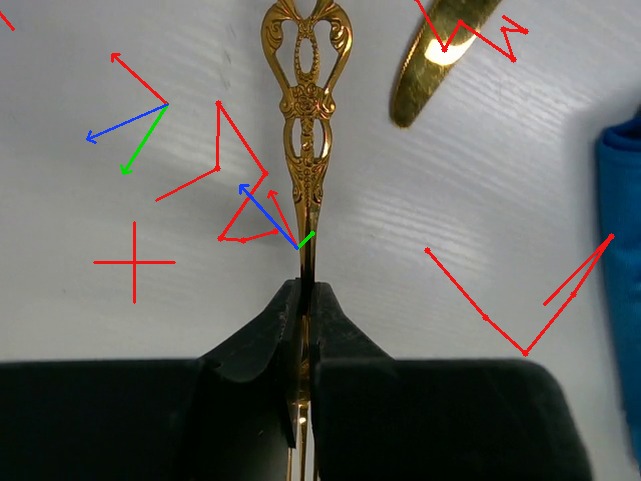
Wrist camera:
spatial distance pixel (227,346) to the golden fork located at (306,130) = 7.7 centimeters.
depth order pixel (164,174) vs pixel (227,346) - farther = Pixel (164,174).
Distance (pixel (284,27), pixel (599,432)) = 28.4 centimeters.
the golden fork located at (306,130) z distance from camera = 13.1 centimeters.
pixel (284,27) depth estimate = 12.6 centimeters.
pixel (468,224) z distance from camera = 16.5 centimeters.
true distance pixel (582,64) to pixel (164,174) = 15.6 centimeters.
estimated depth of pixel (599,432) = 23.9 centimeters.
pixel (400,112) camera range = 14.0 centimeters.
